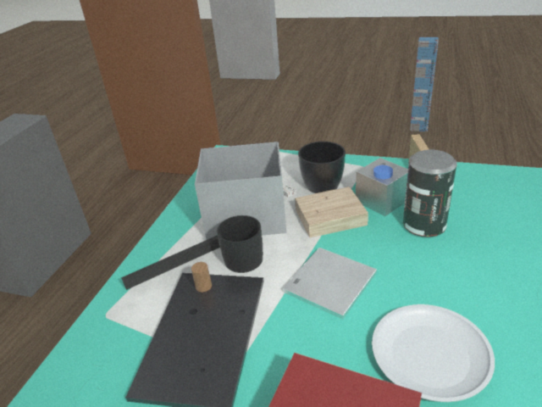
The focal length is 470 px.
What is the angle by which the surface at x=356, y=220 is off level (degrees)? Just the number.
89
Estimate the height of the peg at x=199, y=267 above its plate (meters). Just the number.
0.036
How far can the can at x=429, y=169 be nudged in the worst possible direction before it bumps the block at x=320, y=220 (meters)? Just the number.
0.055
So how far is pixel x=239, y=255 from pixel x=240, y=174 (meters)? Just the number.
0.197
